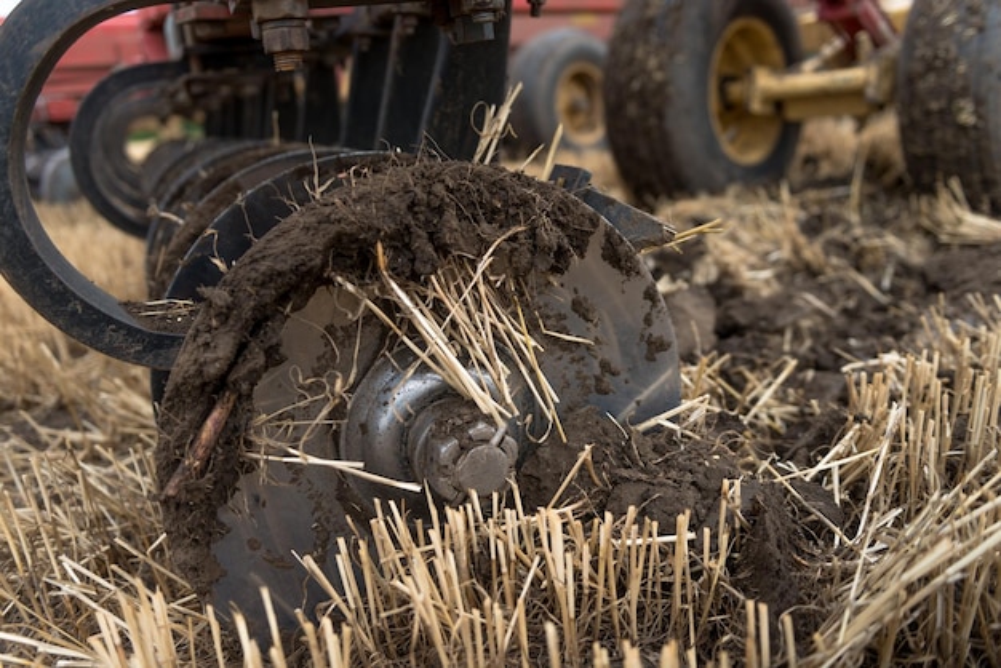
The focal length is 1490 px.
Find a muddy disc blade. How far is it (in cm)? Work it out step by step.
Pixel: (365, 360)
Edge pixels: (168, 504), (614, 230)
Span in pixels = sqrt((614 - 168)**2 + (504 - 230)**2) = 523 px
True span ~ 59.6 cm
Distance = focal length * true span / span in pixels = 1490 * 59.6 / 523 = 169.8 cm
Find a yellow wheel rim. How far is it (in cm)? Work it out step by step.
Pixel: (731, 67)
Edge pixels: (744, 18), (744, 165)
Span in pixels = 165 - 18 = 147 px
True span ~ 34.2 cm
Distance = focal length * true span / span in pixels = 1490 * 34.2 / 147 = 346.7 cm
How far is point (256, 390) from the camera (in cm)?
167.4
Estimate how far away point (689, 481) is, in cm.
174.0
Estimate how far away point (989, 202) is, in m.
2.82
